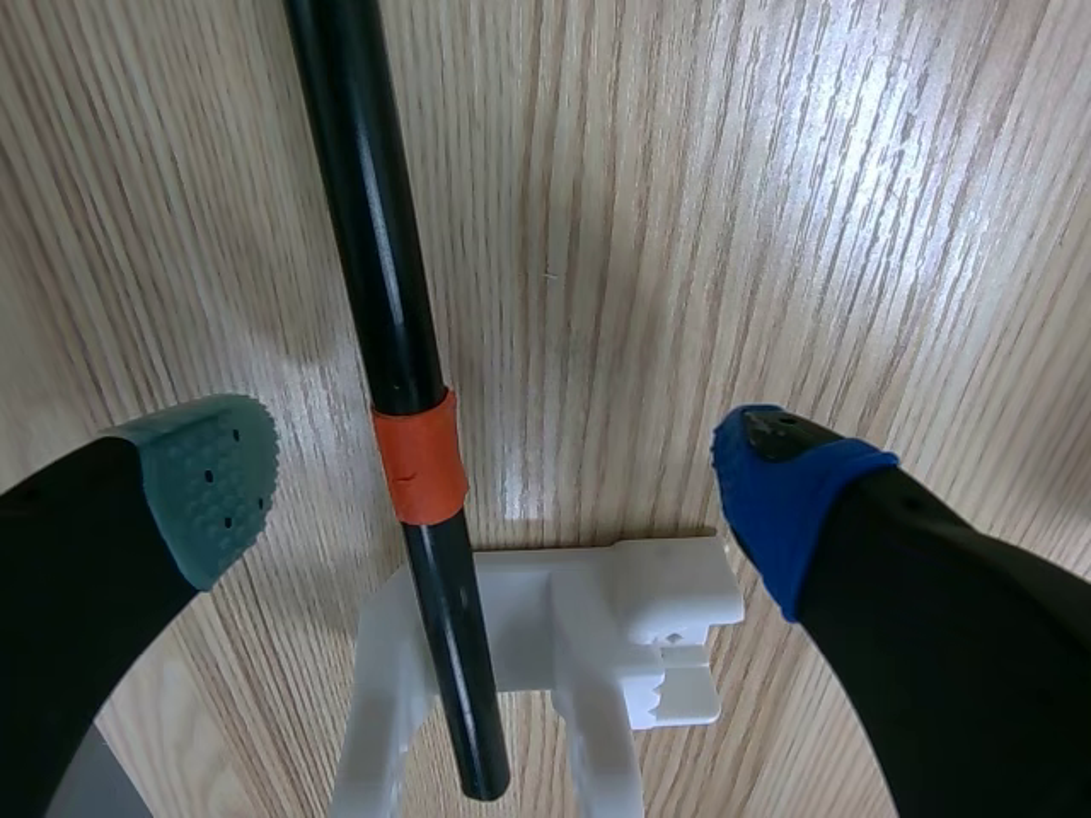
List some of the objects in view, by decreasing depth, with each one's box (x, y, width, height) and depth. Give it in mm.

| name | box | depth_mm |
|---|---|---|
| white plastic bracket | [331, 537, 412, 281] | 141 |
| black rod | [285, 0, 225, 801] | 79 |

